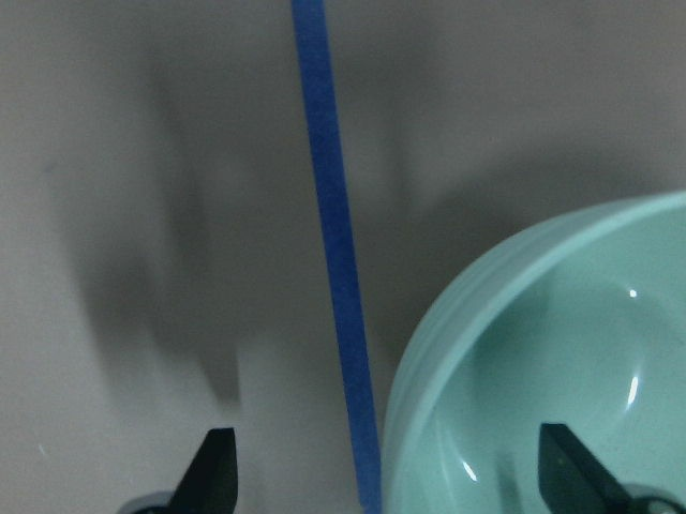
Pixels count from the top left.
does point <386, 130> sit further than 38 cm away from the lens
no
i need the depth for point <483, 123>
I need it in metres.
Maybe 0.16 m.
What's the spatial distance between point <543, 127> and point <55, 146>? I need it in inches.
I'd say 6 in.
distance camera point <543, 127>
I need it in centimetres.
Roughly 16 cm.
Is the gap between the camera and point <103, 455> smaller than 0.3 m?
yes
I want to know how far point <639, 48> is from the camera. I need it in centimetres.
About 16 cm from the camera.
